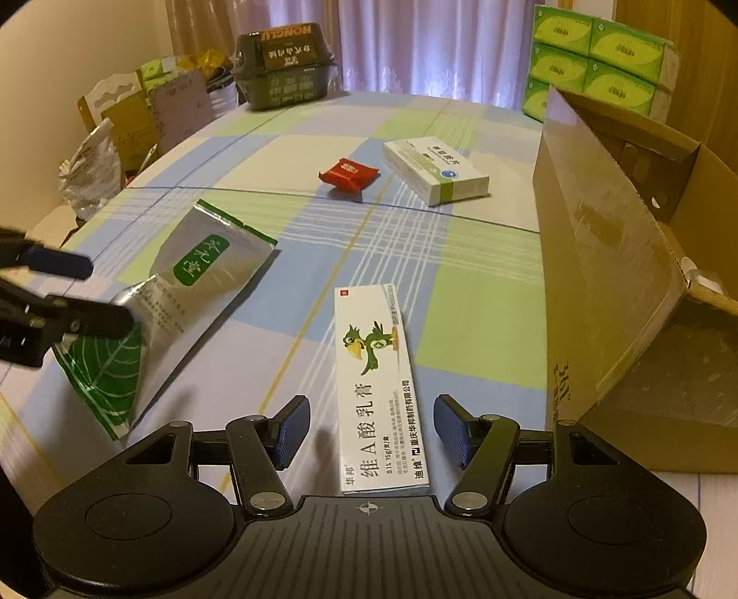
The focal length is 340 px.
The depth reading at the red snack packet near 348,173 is 332 millimetres.
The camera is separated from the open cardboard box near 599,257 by 135 millimetres.
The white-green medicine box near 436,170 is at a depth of 323 millimetres.
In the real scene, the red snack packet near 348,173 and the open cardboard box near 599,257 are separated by 263 millimetres, point to point.
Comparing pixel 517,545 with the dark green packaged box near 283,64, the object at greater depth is the dark green packaged box near 283,64.
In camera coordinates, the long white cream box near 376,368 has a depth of 156 millimetres.
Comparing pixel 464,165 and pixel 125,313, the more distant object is pixel 464,165.
